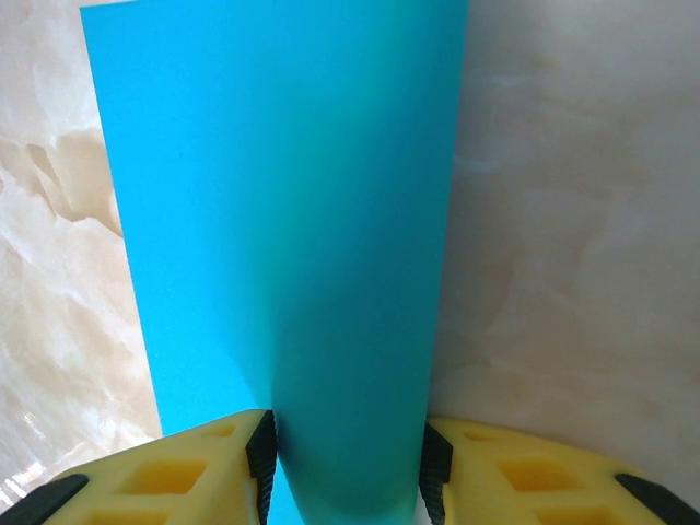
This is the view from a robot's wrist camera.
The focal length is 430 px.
Operator: Which sits further from the lens, the point at (69, 162) or the point at (541, 212)?
Robot: the point at (69, 162)
Operator: Which sits further from the lens, the point at (288, 34) or the point at (238, 270)?
Robot: the point at (238, 270)
Operator: Which sits further from the lens, the point at (163, 305) or the point at (244, 419)?
Robot: the point at (163, 305)
Operator: how far away is the point at (655, 282) from the camera in this shot
Answer in mm.
Robot: 61 millimetres
Operator: How distant is the point at (244, 419) from the point at (238, 270) in mm?
Robot: 30 millimetres
